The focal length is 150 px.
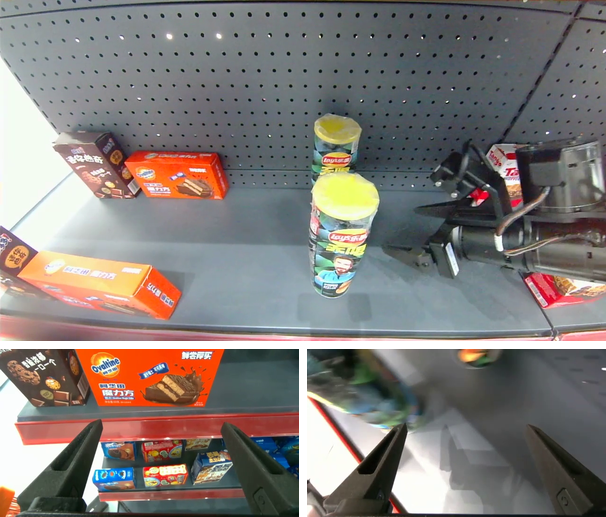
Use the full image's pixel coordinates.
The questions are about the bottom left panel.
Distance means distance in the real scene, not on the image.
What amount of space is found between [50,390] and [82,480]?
0.187 meters

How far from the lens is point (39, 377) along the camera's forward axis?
0.199 m

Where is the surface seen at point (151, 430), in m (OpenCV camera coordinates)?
(0.003, -0.006, 0.231)

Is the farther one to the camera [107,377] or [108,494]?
[108,494]

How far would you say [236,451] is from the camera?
102 millimetres

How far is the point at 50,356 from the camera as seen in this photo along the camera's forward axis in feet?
0.584

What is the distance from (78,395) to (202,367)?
0.575 feet

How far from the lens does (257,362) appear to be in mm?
297

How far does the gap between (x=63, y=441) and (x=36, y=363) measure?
0.379 feet

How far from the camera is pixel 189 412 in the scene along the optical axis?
8.75 inches

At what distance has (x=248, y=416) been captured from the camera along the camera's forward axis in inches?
8.61

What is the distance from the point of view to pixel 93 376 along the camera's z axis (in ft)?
0.647

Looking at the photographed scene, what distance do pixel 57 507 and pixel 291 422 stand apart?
0.977ft

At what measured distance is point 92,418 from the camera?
23.1 cm

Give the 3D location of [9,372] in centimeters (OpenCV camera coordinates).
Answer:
(-18.1, -8.1, 19.4)

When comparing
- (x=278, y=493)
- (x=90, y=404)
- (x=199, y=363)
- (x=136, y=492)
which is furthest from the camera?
(x=136, y=492)

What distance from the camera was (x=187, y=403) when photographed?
0.222 m

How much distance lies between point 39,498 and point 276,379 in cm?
35.7

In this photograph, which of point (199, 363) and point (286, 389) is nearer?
point (199, 363)

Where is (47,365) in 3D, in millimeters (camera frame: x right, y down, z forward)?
(-126, -87, 186)

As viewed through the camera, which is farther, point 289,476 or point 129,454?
point 129,454

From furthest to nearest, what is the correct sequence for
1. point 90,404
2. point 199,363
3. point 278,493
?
point 90,404
point 199,363
point 278,493

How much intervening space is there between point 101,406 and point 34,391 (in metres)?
0.096
